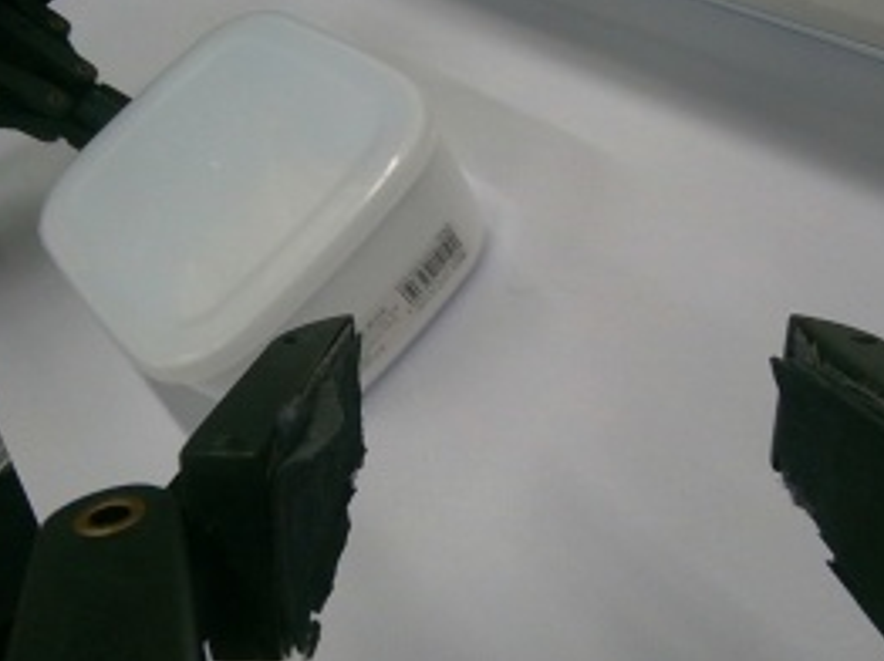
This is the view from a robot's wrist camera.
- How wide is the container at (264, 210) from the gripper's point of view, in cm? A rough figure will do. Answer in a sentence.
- The true width of the container at (264, 210) is 11cm.
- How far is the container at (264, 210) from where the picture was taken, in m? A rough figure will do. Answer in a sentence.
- Seen from the camera, the container at (264, 210) lies at a depth of 0.21m.
